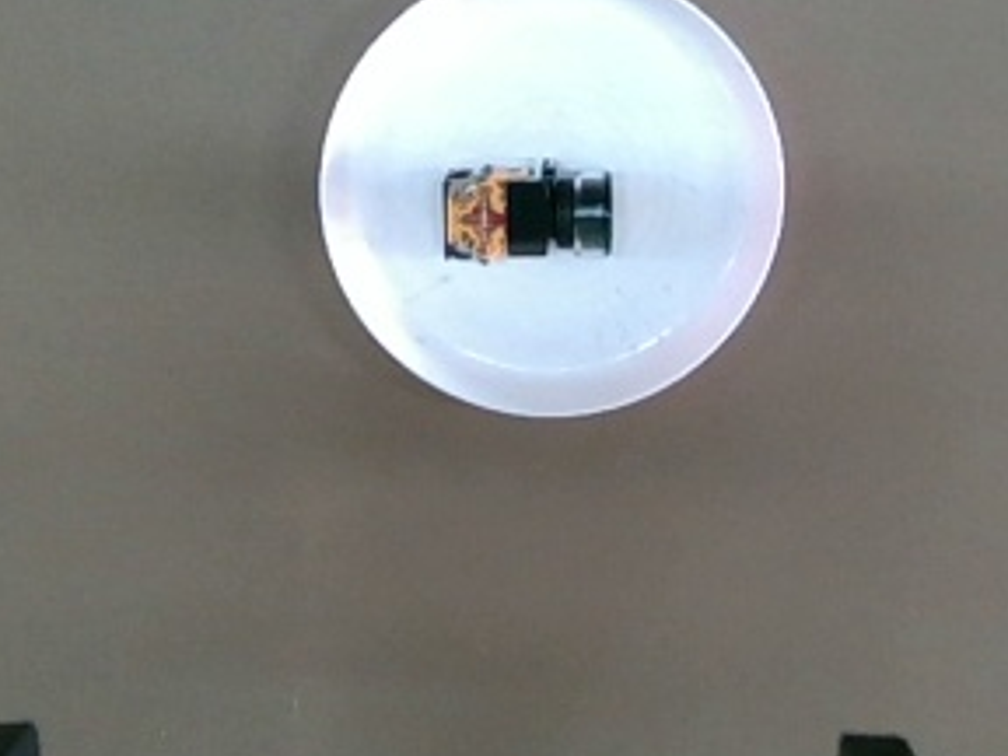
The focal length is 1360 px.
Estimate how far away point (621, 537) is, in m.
0.596
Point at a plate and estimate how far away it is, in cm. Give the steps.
Position in the image: (575, 61)
Opposite edges: (320, 189), (782, 189)
Apparent span = 782 - 320 = 462 px
Physical span ≈ 18.7 cm
Depth = focal length · physical span / apparent span = 1360 · 18.7 / 462 = 55.0 cm
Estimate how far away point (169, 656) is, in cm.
60.4
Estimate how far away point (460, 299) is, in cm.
56.3
